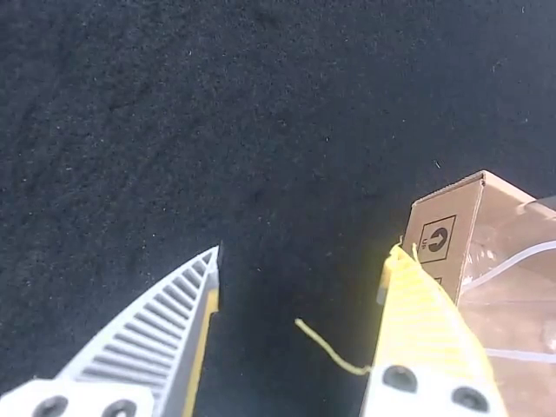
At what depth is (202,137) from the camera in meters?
0.194

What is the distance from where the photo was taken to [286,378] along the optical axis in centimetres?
17.5

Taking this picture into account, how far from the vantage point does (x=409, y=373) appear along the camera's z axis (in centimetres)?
8.1

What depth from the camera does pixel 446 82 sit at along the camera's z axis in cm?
25.4

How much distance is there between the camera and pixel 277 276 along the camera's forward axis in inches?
7.34

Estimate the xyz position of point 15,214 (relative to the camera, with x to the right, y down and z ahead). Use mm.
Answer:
(-103, 4, 162)

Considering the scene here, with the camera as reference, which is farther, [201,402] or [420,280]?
[201,402]

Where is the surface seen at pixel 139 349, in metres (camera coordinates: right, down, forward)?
(-0.028, 0.032, 0.087)

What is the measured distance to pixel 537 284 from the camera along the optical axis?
0.735 feet

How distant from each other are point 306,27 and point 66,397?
22.2 cm

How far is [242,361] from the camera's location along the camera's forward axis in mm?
172

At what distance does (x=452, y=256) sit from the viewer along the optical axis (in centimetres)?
16.3

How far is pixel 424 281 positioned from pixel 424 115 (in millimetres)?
151

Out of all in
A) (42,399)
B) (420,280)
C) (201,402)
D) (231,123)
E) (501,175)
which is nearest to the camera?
(42,399)

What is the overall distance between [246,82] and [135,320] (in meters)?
0.149

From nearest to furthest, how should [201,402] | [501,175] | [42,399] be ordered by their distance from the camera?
[42,399]
[201,402]
[501,175]

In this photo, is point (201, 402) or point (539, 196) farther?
point (539, 196)

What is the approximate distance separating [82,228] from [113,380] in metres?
0.102

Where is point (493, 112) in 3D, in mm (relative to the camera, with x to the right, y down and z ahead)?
(148, -59, 260)

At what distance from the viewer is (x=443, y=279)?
0.161m

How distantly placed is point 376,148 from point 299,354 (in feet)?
0.387

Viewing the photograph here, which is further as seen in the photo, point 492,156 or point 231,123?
point 492,156

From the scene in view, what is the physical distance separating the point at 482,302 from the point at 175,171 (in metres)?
0.177
